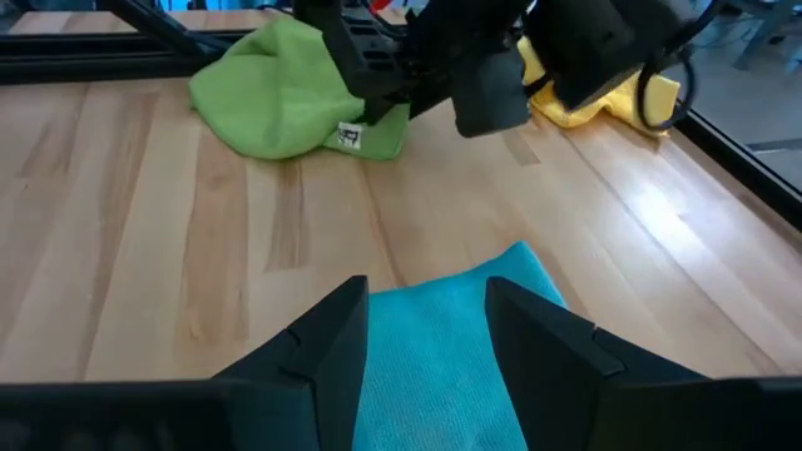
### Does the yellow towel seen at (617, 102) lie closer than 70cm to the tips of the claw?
Yes

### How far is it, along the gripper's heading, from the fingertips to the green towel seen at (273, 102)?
29.7cm

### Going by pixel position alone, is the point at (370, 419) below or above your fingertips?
Below

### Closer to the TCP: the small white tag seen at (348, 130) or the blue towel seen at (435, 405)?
The blue towel

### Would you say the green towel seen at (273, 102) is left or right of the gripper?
Left

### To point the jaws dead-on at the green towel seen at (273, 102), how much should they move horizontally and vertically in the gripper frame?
12.8cm left, 3.1cm up

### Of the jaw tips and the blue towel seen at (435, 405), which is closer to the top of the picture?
The jaw tips

